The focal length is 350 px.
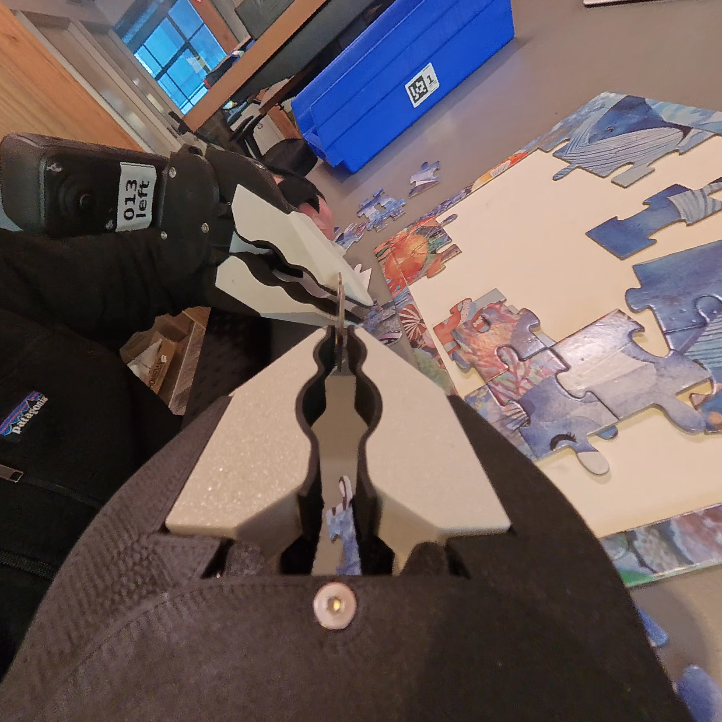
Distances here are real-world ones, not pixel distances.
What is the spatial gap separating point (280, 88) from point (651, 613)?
6.827ft

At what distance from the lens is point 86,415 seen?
27.8cm

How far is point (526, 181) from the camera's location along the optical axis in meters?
0.282

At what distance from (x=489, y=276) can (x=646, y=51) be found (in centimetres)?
24.0

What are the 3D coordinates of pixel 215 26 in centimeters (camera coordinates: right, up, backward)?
(-161.7, 368.9, -382.6)

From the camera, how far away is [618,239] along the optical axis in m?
0.206

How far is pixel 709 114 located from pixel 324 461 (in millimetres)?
311

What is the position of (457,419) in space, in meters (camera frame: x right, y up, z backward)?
(0.024, -0.015, -0.089)

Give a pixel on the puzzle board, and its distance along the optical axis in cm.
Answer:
(532, 261), 23.0 cm

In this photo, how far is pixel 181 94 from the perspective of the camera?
4.668 metres

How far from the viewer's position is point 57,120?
60.1cm

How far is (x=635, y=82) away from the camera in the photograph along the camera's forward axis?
27.9 cm

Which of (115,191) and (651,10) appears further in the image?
(651,10)

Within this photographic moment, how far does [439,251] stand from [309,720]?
0.292m

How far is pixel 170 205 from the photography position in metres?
0.221

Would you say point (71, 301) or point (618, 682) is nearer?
point (618, 682)

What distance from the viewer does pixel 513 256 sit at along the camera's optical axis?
9.53 inches

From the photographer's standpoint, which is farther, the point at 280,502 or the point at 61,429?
the point at 61,429
